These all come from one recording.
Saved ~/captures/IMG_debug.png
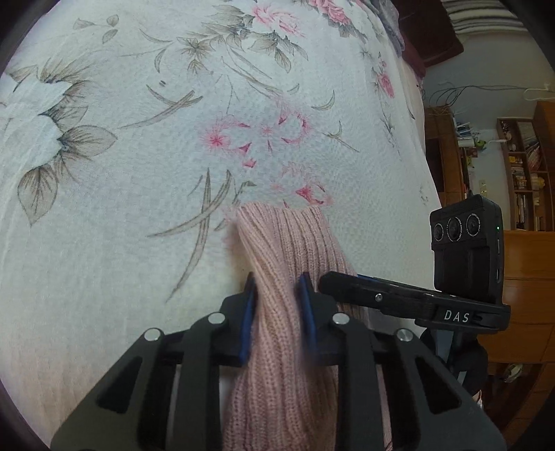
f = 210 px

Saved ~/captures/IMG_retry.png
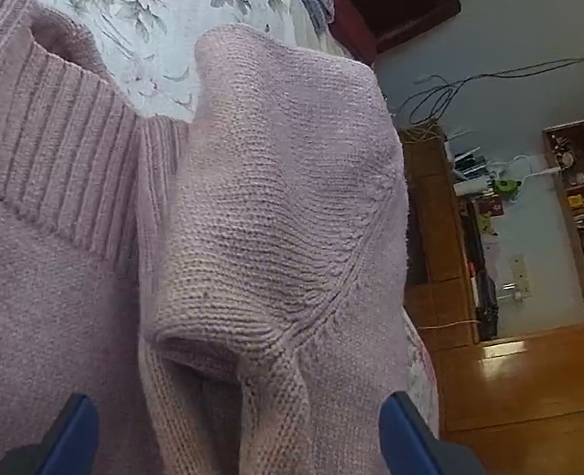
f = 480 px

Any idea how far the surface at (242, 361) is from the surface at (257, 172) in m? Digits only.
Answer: 0.062
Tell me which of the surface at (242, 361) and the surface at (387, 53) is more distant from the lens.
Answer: surface at (387, 53)
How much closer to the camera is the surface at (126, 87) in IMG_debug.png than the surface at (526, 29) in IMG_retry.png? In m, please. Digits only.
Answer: 1.838
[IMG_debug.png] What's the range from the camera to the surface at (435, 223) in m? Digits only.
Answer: 0.177
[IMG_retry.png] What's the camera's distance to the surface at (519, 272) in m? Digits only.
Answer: 2.594
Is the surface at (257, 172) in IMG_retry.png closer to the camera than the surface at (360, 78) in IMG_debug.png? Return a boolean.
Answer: true
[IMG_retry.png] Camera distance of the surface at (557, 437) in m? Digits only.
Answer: 1.691
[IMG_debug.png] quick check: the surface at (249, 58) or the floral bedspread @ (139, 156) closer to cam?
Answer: floral bedspread @ (139, 156)
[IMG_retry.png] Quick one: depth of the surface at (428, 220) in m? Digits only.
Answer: 2.368
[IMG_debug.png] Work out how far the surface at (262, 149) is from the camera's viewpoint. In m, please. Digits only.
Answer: 0.162
